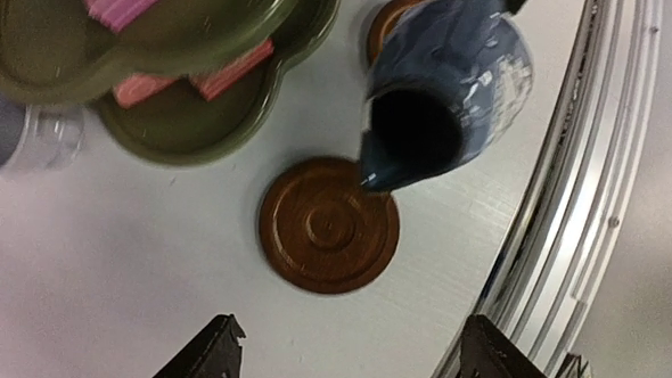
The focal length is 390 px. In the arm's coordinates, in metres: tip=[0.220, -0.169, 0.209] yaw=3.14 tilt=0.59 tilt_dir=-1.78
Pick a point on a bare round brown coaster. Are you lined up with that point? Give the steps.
Bare round brown coaster: pixel (330, 235)
Spot straight below the gripper: (318, 240)
Error right in the image ≈ 0.010 m
Error up in the image ≈ 0.005 m
Image right, in the arm's axes = (cos(yaw), sin(yaw)) = (cos(3.14), sin(3.14)) = (-1.000, 0.002)
Image up, in the arm's axes = (-sin(yaw), cos(yaw)) = (-0.002, -1.000)
Move = error right * image right + error up * image up = 0.010 * (-1.000, 0.002) + 0.005 * (-0.002, -1.000) = (-0.010, -0.005) m
Target = tip + move = (0.220, -0.169) + (-0.010, -0.005) = (0.210, -0.174) m
Distance to move = sqrt((-0.010)^2 + (-0.005)^2) = 0.011 m
Lined up (within 0.02 m)? 0.011 < 0.02, so yes
